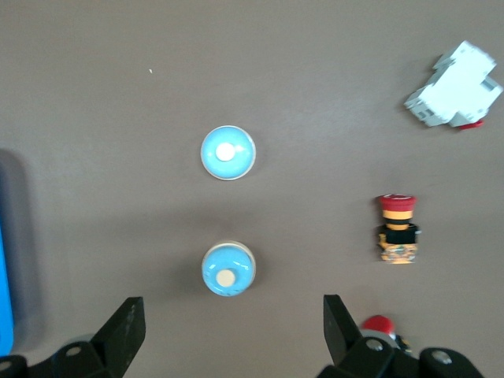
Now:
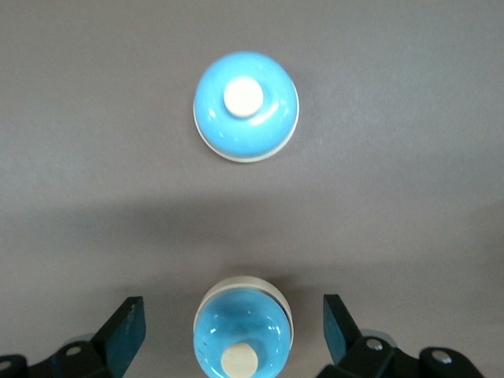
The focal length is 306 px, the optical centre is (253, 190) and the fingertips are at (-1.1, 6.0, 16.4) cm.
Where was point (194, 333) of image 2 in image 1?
[203, 267]
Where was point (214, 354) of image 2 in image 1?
[213, 275]
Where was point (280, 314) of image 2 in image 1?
[247, 258]
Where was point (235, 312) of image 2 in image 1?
[223, 256]
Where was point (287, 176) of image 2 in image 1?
[251, 186]
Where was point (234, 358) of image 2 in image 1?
[223, 276]
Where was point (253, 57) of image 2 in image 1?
[229, 131]
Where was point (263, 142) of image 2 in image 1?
[236, 171]
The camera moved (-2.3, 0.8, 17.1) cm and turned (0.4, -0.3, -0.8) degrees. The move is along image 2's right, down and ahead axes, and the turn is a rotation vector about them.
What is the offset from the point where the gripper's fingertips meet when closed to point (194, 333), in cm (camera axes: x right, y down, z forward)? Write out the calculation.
Match in image 1: (203, 267)
Lens distortion: small
With the camera's turn undone = (203, 267) rotated by (-0.4, 0.3, 0.8) degrees = (203, 269)
Shift in y = 269 - 333 = -64 px
Pixels from centre = 269 - 190 = 79 px
Depth = (focal length · move down - pixels from centre · move ahead) / shift = (306 · 0.8 - 79 · 17.1) / (-64) = (244.8 - 1350.9) / (-64) = -1106.1 / (-64) = 17.3 cm
Right of the camera = (x - centre x) · depth / focal length = (194 - 253) · 17.3 / 306 = -3.3 cm
Down from the camera = (y - centre y) · depth / focal length = (333 - 190) · 17.3 / 306 = 8.1 cm
Offset = (right, down, depth) - fingertips = (-3.3, 8.1, 17.3) - (-1.1, 6.0, 16.4) = (-2.2, 2.1, 0.9) cm
Would closing now pinch that exact spot? no
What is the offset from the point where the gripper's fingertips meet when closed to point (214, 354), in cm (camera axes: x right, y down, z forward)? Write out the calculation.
Match in image 1: (213, 275)
Lens distortion: small
With the camera's turn undone = (213, 275) rotated by (-0.4, 0.3, 0.8) degrees = (213, 277)
Shift in y = 277 - 354 = -77 px
Pixels from centre = 277 - 190 = 87 px
Depth = (focal length · move down - pixels from centre · move ahead) / shift = (306 · 0.8 - 87 · 17.1) / (-77) = (244.8 - 1487.7) / (-77) = -1242.9 / (-77) = 16.1 cm
Right of the camera ≈ -2.1 cm
Down from the camera ≈ 8.8 cm
Offset = (right, down, depth) - fingertips = (-2.1, 8.8, 16.1) - (-1.1, 6.0, 16.4) = (-1.0, 2.8, -0.3) cm
Would closing now pinch that exact spot? no
